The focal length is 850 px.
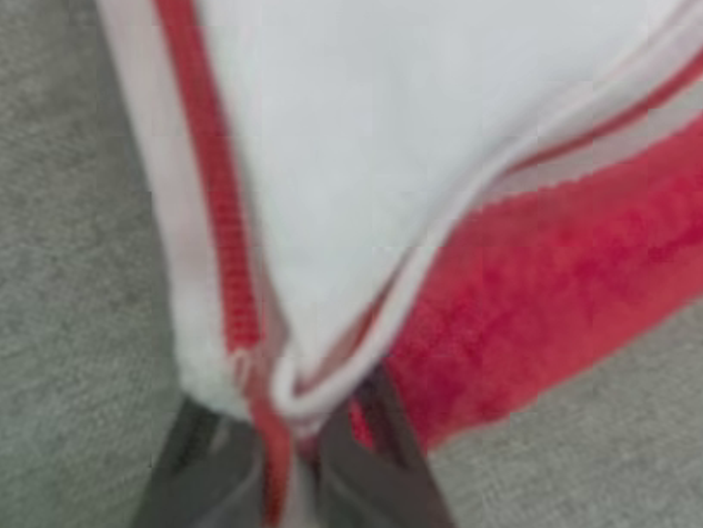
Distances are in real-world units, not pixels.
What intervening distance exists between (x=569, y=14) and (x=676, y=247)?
35mm

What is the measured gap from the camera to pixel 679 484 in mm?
128

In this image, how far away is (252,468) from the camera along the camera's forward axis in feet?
0.27

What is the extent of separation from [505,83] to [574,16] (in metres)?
0.01

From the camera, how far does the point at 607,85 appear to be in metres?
0.11

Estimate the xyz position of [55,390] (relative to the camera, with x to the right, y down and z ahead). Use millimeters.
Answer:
(-35, 15, 97)

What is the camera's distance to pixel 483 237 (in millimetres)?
112

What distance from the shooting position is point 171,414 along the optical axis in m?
0.10

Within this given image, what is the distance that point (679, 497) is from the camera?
0.422 ft

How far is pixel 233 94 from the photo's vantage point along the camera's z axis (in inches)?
3.79

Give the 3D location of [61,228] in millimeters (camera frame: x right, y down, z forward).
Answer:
(-34, -4, 95)

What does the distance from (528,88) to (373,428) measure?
1.85 inches

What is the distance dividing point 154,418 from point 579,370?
0.193 feet

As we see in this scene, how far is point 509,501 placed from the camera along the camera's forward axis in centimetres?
12.0

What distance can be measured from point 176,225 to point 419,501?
0.04m

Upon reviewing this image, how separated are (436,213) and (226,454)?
0.132ft

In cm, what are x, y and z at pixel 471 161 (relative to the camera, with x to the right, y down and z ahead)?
(1.4, -1.3, 10.6)

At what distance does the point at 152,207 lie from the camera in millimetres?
98
